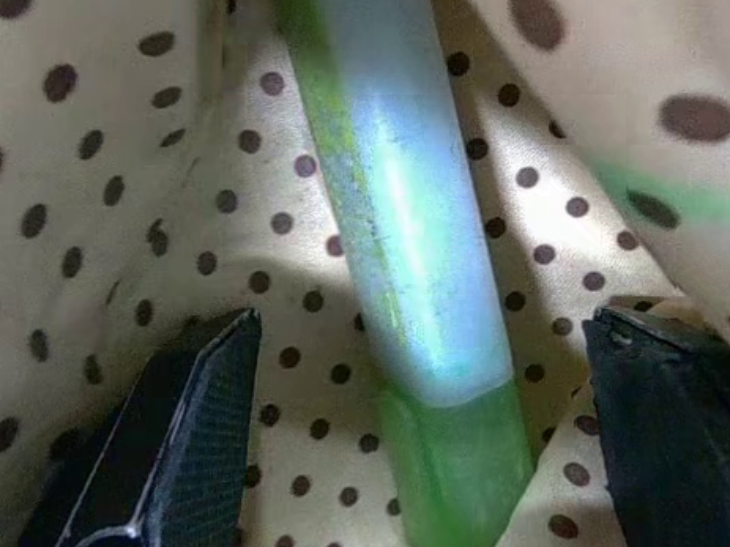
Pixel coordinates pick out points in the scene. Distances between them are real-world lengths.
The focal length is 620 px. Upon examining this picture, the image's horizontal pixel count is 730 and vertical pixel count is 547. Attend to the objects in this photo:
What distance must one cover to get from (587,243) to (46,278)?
0.081 meters

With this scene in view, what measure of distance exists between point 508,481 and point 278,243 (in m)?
0.052

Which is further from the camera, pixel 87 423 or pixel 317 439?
pixel 317 439

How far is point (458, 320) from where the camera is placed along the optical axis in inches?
3.59

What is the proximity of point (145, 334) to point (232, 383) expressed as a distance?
0.063 ft

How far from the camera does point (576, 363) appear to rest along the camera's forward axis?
10.7cm

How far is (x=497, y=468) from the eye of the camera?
0.097 metres

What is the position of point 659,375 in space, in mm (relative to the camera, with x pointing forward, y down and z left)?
(76, 13, -36)

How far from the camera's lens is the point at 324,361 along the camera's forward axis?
0.340 ft

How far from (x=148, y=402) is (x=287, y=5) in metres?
0.053

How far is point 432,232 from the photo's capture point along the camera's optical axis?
0.282 feet

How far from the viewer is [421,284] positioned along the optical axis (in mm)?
88

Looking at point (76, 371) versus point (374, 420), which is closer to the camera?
point (76, 371)

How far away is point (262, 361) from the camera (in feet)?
0.337

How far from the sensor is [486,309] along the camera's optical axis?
0.309 ft

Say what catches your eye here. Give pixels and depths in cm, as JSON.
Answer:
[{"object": "green marker", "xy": [405, 210], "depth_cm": 8.5}]

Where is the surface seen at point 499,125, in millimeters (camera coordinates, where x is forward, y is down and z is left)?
(98, -23, -21)
